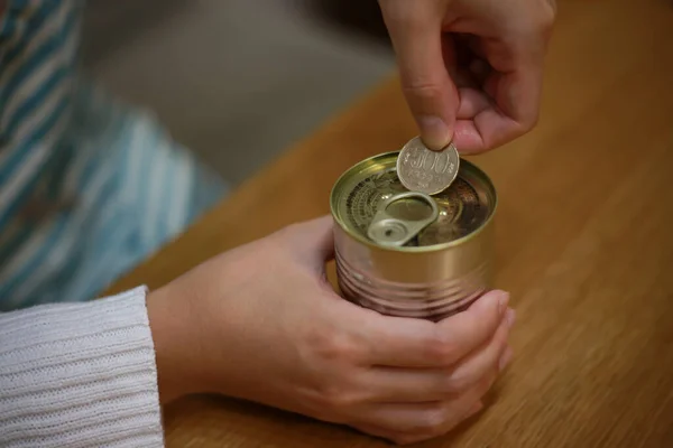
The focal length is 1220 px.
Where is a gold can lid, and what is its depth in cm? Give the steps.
Location: (387, 186)
Endpoints: (331, 197), (494, 208)
Span in the image = √((494 - 331)² + (208 - 197)²) = 163 px
Actual span ≈ 7.1 cm
Depth = focal length × actual span / span in the image = 1220 × 7.1 / 163 = 53.1 cm
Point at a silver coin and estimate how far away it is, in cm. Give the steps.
Location: (426, 167)
Endpoints: (397, 165), (457, 169)
Span in the image = √((457 - 397)² + (169 - 165)²) = 60 px
Actual span ≈ 2.7 cm
Depth = focal length × actual span / span in the image = 1220 × 2.7 / 60 = 54.9 cm
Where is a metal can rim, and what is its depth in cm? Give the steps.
Location: (413, 248)
Endpoints: (330, 210), (494, 214)
Span in the image = √((494 - 330)² + (214 - 210)²) = 164 px
Actual span ≈ 6.6 cm
Depth = focal length × actual span / span in the image = 1220 × 6.6 / 164 = 49.1 cm
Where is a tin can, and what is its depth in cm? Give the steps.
Location: (413, 241)
Endpoints: (332, 214), (491, 263)
Span in the image = √((491 - 332)² + (263 - 214)²) = 166 px
Actual span ≈ 7.1 cm
Depth = focal length × actual span / span in the image = 1220 × 7.1 / 166 = 52.2 cm
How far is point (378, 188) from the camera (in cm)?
54.2
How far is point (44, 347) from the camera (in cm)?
56.7
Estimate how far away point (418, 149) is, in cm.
56.9
